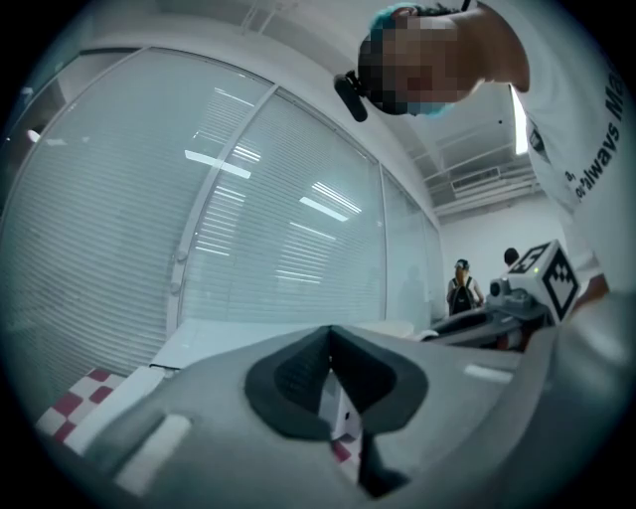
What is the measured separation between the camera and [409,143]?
85.13 inches

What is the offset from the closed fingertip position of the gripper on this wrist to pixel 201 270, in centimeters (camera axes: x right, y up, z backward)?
(-39.4, -0.4, -29.9)

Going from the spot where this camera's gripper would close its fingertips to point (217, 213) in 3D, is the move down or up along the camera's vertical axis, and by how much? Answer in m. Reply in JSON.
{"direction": "up", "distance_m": 0.196}

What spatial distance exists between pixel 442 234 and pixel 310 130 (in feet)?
11.21

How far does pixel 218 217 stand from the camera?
46.5 cm

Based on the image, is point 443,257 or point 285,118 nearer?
point 285,118

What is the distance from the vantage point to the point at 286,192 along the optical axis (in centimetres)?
66.4

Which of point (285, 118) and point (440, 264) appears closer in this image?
point (285, 118)

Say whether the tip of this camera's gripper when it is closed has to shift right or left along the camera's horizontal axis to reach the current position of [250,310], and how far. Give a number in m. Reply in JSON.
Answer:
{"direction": "left", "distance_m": 0.257}

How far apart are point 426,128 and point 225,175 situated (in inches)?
118.37

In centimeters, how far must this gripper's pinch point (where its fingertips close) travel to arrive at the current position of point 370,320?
93.4

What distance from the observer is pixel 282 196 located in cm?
64.8

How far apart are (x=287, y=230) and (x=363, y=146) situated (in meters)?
1.24

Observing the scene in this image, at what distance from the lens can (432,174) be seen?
101.84 inches

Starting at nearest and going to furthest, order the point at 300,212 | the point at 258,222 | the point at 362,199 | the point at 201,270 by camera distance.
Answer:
1. the point at 201,270
2. the point at 258,222
3. the point at 300,212
4. the point at 362,199

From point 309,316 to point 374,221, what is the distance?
0.85 m

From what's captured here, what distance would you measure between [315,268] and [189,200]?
579mm

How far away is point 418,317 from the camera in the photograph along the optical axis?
1446mm

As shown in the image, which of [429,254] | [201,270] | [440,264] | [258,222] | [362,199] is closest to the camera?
[201,270]

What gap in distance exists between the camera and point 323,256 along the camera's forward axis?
741 millimetres

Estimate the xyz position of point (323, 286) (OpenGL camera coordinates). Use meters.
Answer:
(0.014, -0.162, -0.711)

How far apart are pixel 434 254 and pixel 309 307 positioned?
251.9 cm

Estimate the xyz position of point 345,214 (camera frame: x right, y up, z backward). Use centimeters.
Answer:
(15.3, 24.2, -90.3)

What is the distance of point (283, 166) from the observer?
0.68 meters

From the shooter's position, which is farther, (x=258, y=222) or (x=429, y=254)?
(x=429, y=254)

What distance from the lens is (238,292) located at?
0.47m

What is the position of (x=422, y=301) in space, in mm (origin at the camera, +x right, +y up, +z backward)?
(1239, -589, -1570)
